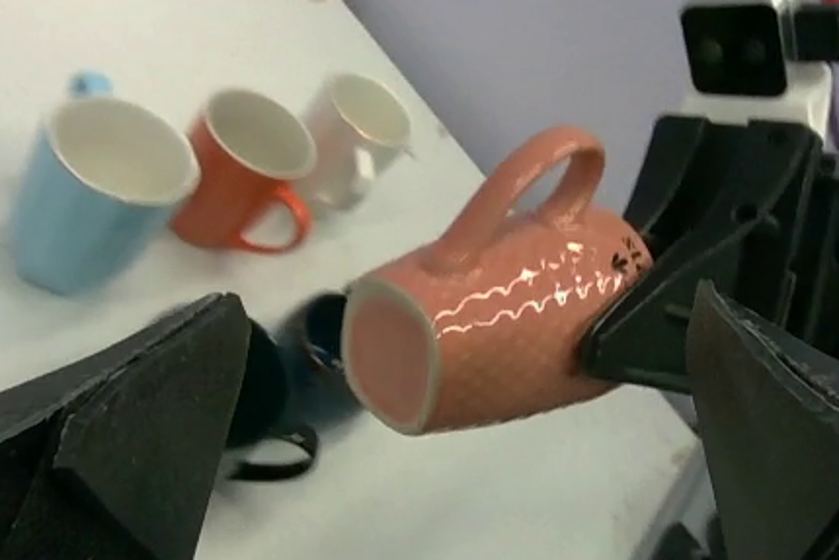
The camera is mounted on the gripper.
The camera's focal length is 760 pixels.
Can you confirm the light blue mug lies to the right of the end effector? No.
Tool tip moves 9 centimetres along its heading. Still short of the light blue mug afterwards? Yes.
